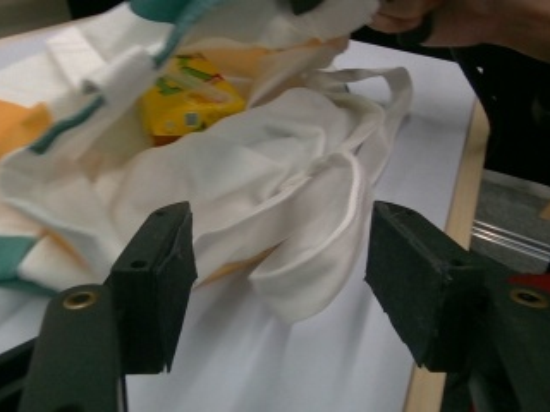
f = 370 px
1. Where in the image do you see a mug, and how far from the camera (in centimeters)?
not in the image
2. whats closer to the camera point (497, 236) or point (232, 212)
point (232, 212)
